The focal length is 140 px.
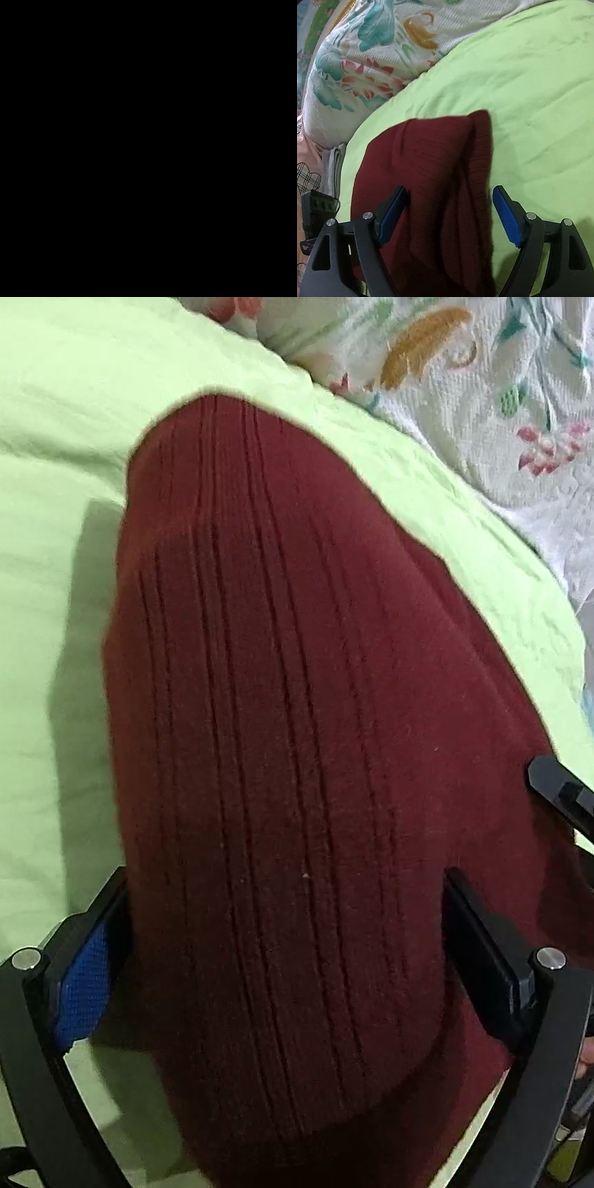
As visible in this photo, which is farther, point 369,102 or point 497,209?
point 369,102

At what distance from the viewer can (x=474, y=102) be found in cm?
19.4

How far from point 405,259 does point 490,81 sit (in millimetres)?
242

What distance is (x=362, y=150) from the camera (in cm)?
42.7

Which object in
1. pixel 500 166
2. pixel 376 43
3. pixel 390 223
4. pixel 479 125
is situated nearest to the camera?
pixel 390 223

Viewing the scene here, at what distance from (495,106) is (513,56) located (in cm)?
10.4

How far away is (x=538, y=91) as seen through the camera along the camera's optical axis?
0.427ft

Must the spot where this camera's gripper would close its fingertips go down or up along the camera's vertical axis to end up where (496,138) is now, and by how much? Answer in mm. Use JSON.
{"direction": "up", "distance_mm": 49}

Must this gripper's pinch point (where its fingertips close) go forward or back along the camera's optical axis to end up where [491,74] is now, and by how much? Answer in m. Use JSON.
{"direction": "forward", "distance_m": 0.059}

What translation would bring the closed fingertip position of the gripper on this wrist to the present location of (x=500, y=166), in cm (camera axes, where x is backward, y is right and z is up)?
(-0.2, 5.0, 2.0)

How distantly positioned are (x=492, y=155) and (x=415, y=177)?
8.1 cm

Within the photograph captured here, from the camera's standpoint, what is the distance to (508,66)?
0.17 meters

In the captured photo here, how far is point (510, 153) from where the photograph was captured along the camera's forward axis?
13.0cm

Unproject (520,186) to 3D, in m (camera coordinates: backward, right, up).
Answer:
(-0.107, 0.065, -0.033)

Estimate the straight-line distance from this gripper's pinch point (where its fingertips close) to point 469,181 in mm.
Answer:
21

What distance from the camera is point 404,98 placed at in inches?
14.14

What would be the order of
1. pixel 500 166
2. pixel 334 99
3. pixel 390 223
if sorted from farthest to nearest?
pixel 334 99 → pixel 500 166 → pixel 390 223

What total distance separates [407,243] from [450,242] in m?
0.04

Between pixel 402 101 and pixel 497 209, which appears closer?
pixel 497 209

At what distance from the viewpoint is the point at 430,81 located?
30.5cm

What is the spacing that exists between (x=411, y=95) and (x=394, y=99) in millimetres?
103

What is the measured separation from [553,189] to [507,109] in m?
0.10

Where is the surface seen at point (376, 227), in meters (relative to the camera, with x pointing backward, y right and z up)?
(-0.066, -0.040, -0.046)

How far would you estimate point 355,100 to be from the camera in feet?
1.39

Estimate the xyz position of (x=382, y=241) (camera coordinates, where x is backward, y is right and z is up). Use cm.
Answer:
(-6.2, -3.6, -5.3)

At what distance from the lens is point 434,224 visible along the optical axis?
4.24 inches
